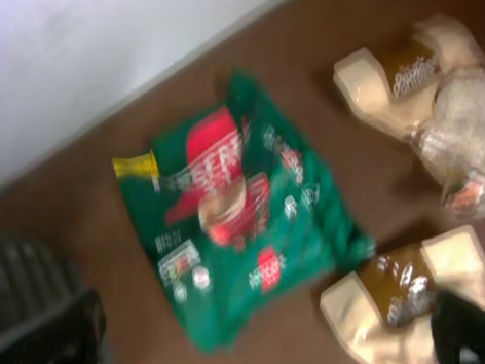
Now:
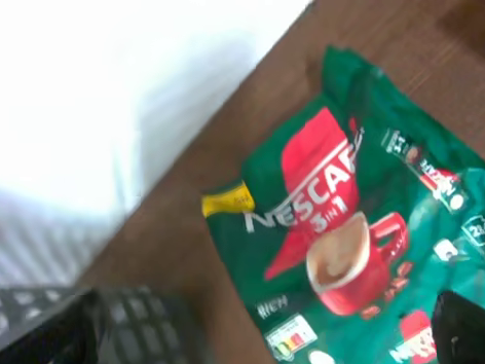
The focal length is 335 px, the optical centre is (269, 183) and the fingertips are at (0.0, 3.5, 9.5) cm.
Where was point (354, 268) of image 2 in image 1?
[233, 211]
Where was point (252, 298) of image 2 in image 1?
[150, 235]
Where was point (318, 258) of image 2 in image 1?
[208, 206]
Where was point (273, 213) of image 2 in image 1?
[174, 176]
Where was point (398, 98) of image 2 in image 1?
[277, 111]
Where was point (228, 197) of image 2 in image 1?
[137, 164]
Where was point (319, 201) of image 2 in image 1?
[211, 170]
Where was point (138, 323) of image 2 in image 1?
[29, 261]
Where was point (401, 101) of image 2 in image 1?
[277, 112]
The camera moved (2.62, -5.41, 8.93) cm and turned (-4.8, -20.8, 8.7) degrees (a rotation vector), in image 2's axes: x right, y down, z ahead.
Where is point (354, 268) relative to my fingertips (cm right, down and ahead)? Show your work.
Match in image 1: (233, 211)
Lens distortion: small
Without the rotation = (233, 211) rotated by (4.8, 20.8, -8.7) degrees = (359, 179)
Parallax in y = 179 - 268 = -89 px
Pixels from centre = 179 - 183 = -4 px
Depth = (focal length * move down - pixels from centre * move ahead) / parallax = (335 * (-5.41) - (-4) * 8.93) / (-89) = (-1812.35 - (-35.72)) / (-89) = -1776.63 / (-89) = 20.0 cm
Right of the camera = (x - centre x) * depth / focal length = (354 - 269) * 20.0 / 335 = 5.1 cm
Down from the camera = (y - centre y) * depth / focal length = (268 - 183) * 20.0 / 335 = 5.1 cm
Offset = (right, down, depth) - fingertips = (5.1, 5.1, 20.0) - (0.0, 3.5, 9.5) = (5.1, 1.6, 10.5) cm
If I closed now, would that point be between the fingertips? no
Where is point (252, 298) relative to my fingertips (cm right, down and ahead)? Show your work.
Match in image 1: (150, 235)
Lens distortion: small
Without the rotation = (150, 235) rotated by (4.8, 20.8, -8.7) degrees = (283, 212)
Parallax in y = 212 - 298 = -86 px
Pixels from centre = 212 - 183 = 29 px
Depth = (focal length * move down - pixels from centre * move ahead) / parallax = (335 * (-5.41) - 29 * 8.93) / (-86) = (-1812.35 - 258.97) / (-86) = -2071.32 / (-86) = 24.1 cm
Right of the camera = (x - centre x) * depth / focal length = (252 - 269) * 24.1 / 335 = -1.2 cm
Down from the camera = (y - centre y) * depth / focal length = (298 - 183) * 24.1 / 335 = 8.3 cm
Offset = (right, down, depth) - fingertips = (-1.2, 8.3, 24.1) - (0.0, 3.5, 9.5) = (-1.2, 4.8, 14.6) cm
If I closed now, would that point be between the fingertips? no
